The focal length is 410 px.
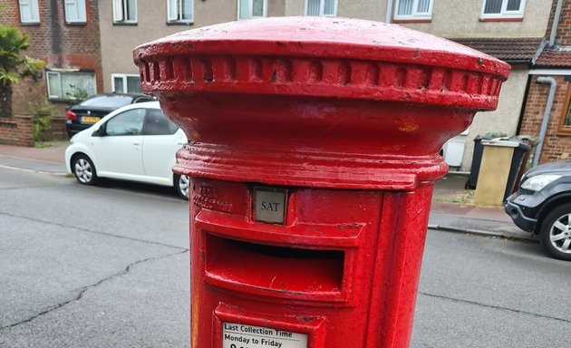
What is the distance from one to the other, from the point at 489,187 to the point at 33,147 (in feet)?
38.0

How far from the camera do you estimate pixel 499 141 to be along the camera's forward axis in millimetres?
6852

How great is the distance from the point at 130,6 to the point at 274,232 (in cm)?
1459

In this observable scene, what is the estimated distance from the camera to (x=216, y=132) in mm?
958

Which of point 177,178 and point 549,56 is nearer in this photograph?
point 177,178

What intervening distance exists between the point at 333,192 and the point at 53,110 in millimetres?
15436

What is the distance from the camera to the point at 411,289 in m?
1.09

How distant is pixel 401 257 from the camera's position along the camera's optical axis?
0.97 m

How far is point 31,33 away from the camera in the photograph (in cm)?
1522

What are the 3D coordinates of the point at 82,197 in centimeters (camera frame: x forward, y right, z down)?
(664, -330, 38)

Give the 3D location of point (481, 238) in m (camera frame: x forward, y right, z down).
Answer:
(5.47, 2.64, 0.87)

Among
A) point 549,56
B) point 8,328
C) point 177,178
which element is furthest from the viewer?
point 549,56

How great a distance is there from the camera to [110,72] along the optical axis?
13.8 metres

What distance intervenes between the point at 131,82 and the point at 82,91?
7.37 ft

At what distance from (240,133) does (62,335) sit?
100 inches

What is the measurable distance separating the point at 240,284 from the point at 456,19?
10.2 meters

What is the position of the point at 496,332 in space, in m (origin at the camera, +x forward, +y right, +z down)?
(2.99, 1.55, 1.16)

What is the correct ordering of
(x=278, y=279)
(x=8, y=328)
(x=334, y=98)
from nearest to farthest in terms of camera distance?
(x=334, y=98) → (x=278, y=279) → (x=8, y=328)

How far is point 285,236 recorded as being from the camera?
90cm

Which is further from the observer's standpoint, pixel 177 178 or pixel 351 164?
pixel 177 178

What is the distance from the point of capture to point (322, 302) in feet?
3.13

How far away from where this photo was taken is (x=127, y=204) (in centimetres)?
629

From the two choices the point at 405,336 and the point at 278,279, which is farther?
the point at 405,336
